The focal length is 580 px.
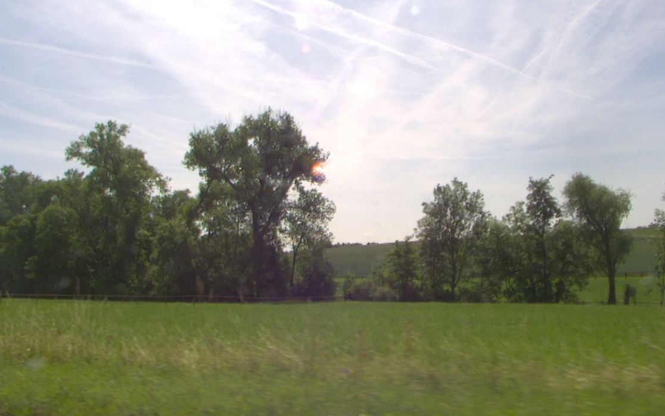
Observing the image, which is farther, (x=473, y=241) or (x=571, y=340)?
(x=473, y=241)

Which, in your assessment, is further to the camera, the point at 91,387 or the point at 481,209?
the point at 481,209

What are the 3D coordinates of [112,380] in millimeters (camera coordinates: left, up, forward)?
(2647, -1988, 6831)

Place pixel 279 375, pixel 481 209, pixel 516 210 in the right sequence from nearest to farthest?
pixel 279 375, pixel 516 210, pixel 481 209

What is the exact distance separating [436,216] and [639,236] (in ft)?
80.5

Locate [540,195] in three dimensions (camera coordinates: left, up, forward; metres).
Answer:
(-26.22, 1.38, 74.32)

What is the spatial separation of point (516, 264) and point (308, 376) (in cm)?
7115

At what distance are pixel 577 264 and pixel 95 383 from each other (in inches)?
2900

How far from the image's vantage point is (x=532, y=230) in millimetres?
71043

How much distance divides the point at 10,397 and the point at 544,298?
72.0 metres

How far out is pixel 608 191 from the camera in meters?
66.1

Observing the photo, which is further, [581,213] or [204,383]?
[581,213]

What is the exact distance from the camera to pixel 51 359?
8226 millimetres

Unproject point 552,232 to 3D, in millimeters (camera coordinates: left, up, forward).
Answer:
(-25803, -2861, 68625)

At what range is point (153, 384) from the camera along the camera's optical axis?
6.65 meters

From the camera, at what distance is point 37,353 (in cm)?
844

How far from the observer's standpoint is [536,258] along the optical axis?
77810 millimetres

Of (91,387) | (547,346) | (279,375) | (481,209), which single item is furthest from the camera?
(481,209)

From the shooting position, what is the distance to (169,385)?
667cm

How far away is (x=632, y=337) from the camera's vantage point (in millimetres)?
22176

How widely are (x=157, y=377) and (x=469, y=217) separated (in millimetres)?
75032

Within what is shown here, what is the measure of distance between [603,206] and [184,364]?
216ft

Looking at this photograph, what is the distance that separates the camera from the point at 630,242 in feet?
204
